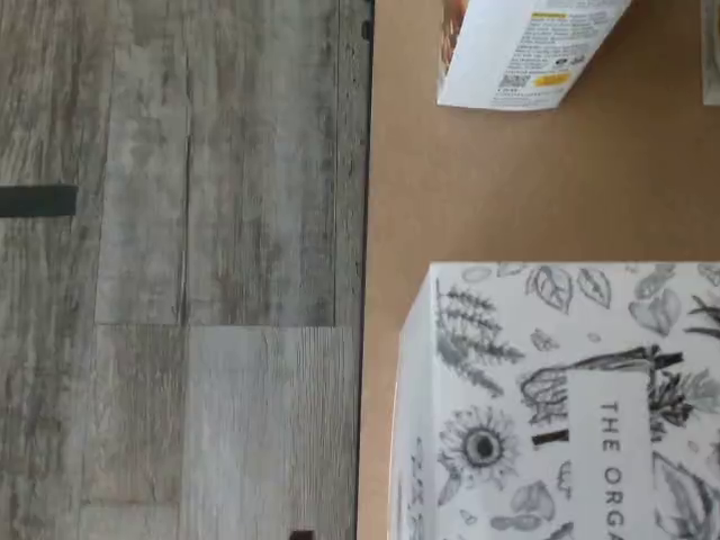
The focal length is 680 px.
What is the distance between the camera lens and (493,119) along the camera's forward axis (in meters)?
0.326

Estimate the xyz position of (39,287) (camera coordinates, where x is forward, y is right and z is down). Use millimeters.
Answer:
(387, -187, 3)

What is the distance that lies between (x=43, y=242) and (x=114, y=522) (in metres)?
0.161

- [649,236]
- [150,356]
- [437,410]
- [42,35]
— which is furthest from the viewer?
[42,35]

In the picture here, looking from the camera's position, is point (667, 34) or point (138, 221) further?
point (138, 221)

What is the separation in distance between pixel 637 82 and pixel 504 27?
113mm

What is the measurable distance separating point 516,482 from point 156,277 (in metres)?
0.306

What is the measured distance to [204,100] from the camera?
0.405 metres

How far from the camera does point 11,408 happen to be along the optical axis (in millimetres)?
376

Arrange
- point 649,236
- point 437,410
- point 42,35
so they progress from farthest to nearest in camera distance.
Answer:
point 42,35
point 649,236
point 437,410

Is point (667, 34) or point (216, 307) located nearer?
point (667, 34)

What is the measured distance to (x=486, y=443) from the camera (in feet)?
0.413

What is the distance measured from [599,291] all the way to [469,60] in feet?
0.571

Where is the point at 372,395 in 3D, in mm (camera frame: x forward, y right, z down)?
(308, 2, 52)

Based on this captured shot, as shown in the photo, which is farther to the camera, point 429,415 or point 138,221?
point 138,221

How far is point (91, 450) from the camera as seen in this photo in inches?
14.69

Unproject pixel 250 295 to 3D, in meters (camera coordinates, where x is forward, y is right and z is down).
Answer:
(0.388, -0.068, 0.007)

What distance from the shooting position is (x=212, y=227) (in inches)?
15.49

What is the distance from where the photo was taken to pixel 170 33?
0.412 m

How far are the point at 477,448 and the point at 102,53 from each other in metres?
0.375

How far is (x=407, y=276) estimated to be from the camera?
0.316m

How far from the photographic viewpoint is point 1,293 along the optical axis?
38.7cm

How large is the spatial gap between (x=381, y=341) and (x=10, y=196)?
242 millimetres
